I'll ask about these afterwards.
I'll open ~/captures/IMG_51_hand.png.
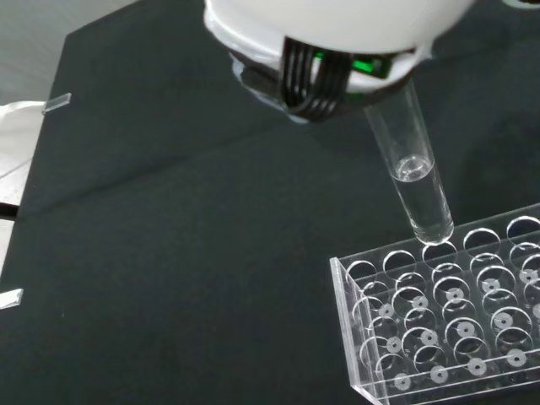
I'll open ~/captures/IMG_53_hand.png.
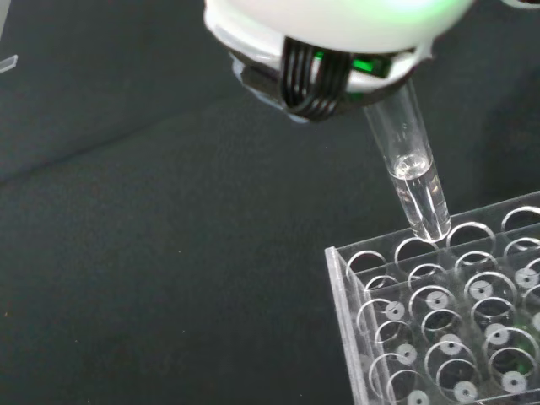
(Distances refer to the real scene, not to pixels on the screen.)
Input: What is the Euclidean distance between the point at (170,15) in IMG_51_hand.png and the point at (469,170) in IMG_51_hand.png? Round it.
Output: Just about 0.47 m.
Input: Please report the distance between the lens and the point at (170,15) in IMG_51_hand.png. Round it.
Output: It's roughly 0.70 m from the lens.
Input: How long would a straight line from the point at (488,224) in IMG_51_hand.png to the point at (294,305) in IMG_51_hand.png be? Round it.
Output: I get 0.16 m.
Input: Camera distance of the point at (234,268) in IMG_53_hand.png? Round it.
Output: About 0.36 m.
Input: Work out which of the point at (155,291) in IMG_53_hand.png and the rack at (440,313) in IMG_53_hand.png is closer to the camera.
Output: The rack at (440,313) in IMG_53_hand.png sits closer.
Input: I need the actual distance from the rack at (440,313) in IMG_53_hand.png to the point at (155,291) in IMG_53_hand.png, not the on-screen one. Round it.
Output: Looks like 0.20 m.
